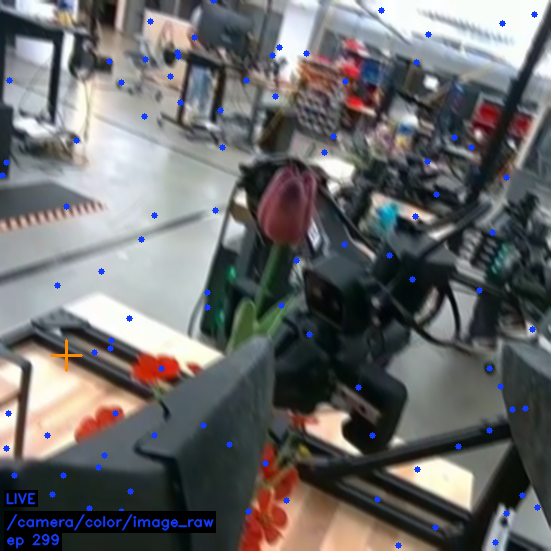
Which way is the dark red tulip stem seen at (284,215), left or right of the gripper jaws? Left
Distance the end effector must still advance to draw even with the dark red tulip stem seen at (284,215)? Around 0.213 meters
